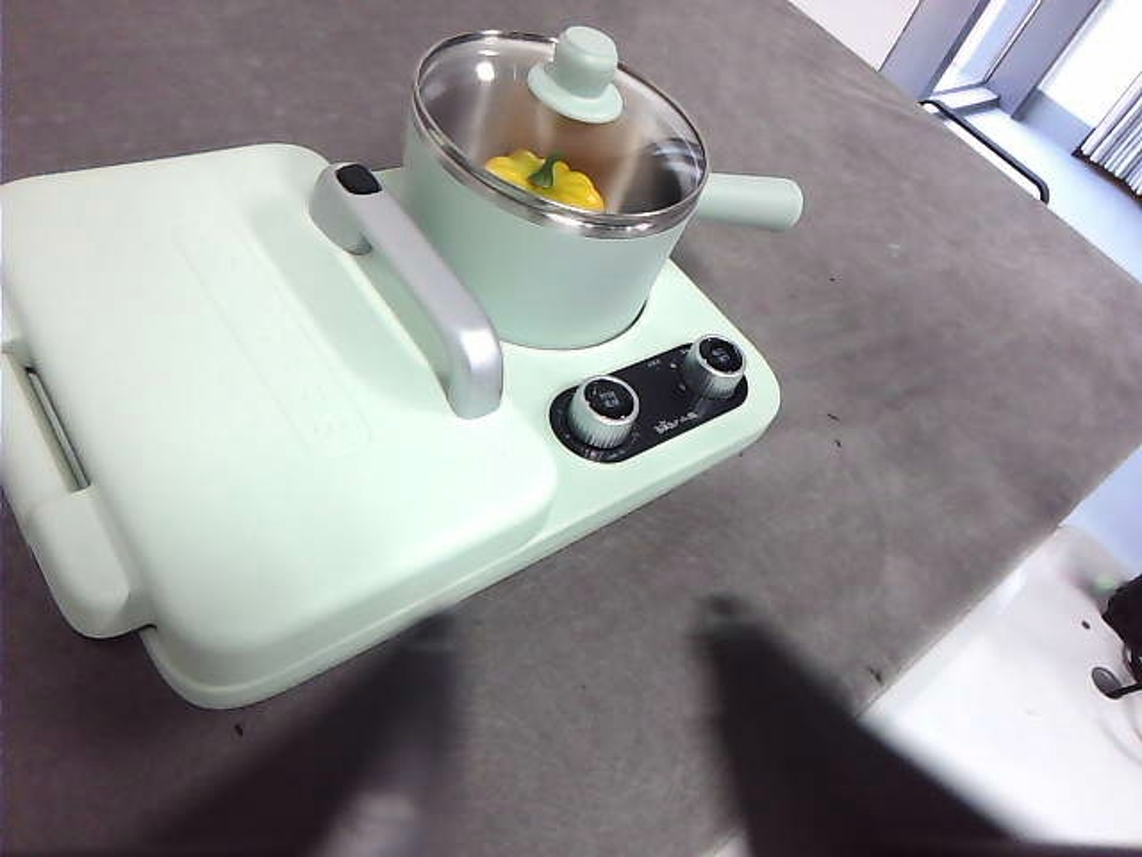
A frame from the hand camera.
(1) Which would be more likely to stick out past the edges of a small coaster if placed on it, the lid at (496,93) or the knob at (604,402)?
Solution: The lid
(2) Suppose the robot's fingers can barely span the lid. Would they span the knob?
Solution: Yes
